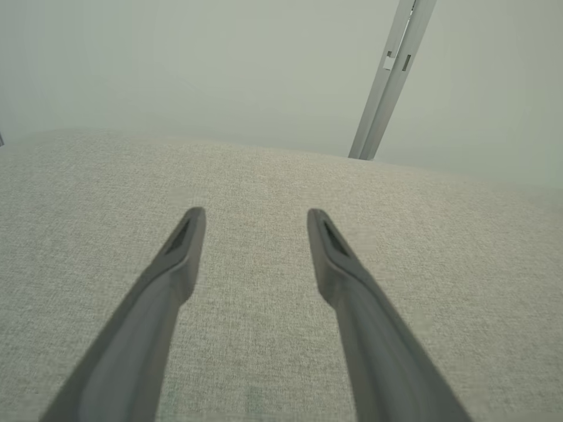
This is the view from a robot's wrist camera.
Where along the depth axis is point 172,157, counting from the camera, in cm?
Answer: Around 35.6 centimetres
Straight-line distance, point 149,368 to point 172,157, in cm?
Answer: Around 33.4 centimetres
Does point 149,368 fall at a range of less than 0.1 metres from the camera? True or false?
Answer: True
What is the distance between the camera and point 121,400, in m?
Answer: Around 0.051 metres
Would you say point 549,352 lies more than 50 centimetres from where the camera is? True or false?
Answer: False
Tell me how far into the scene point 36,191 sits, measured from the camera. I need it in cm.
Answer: Around 25.6 centimetres
